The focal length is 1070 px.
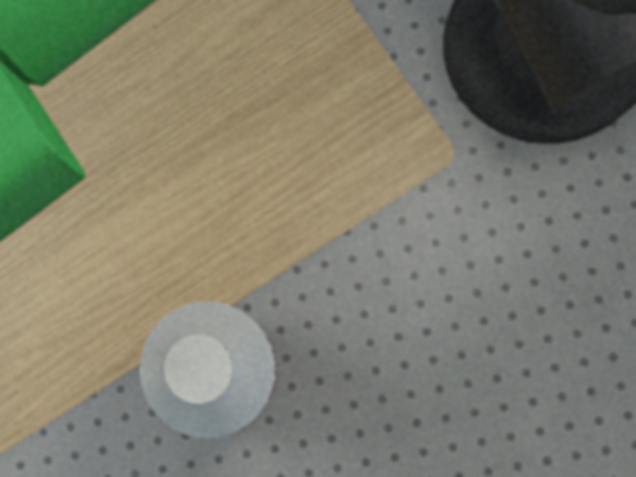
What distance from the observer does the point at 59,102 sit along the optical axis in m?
0.655

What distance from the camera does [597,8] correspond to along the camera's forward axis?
51.6 cm

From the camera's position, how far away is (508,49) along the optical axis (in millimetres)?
615

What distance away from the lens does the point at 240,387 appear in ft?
1.640

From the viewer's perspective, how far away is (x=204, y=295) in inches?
25.31

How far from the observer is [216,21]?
0.664 m

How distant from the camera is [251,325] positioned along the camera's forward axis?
20.57 inches

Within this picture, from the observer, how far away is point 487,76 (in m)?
0.630
